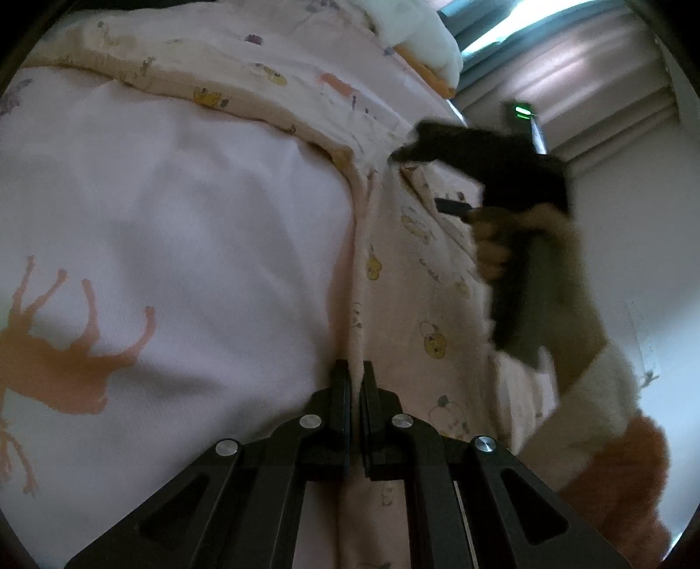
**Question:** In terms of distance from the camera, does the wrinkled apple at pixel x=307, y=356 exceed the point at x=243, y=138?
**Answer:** I can't tell, because I don't see any wrinkled apple.

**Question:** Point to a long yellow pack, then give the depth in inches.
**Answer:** I can't spot any long yellow pack.

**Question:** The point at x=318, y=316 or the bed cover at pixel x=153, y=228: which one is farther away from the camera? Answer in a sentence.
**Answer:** The point at x=318, y=316 is farther.

